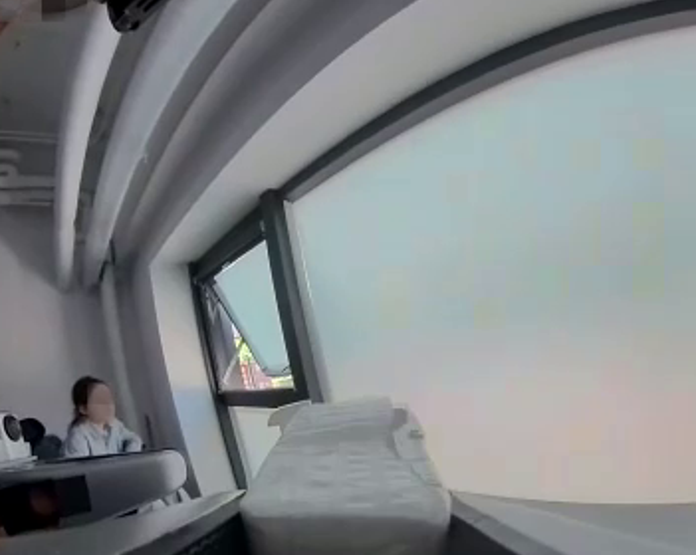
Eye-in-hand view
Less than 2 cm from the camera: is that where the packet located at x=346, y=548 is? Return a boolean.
False
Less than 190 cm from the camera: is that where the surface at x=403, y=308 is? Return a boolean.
True
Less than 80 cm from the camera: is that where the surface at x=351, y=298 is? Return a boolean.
False
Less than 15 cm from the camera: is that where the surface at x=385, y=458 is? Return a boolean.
True
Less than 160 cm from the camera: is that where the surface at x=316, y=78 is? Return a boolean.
True
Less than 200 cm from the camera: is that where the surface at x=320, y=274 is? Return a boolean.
True
